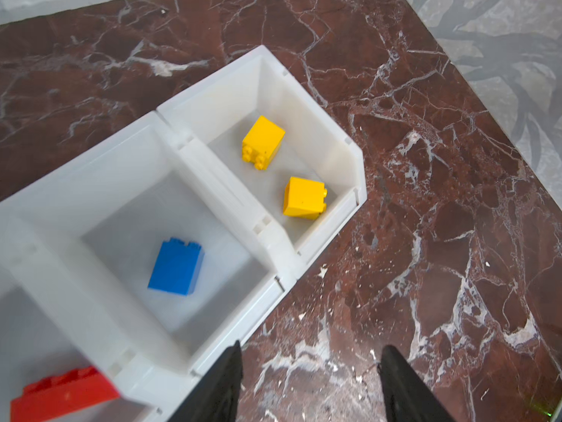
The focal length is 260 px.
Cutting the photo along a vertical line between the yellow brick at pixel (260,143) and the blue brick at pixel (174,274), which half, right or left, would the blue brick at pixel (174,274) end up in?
Left
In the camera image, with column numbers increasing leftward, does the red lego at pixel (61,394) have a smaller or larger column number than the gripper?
Larger
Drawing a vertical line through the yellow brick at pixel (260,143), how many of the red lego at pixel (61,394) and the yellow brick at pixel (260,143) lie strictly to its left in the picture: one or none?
One
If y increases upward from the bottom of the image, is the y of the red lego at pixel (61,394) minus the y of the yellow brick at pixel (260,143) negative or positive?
Negative
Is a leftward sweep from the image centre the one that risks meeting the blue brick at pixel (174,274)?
Yes
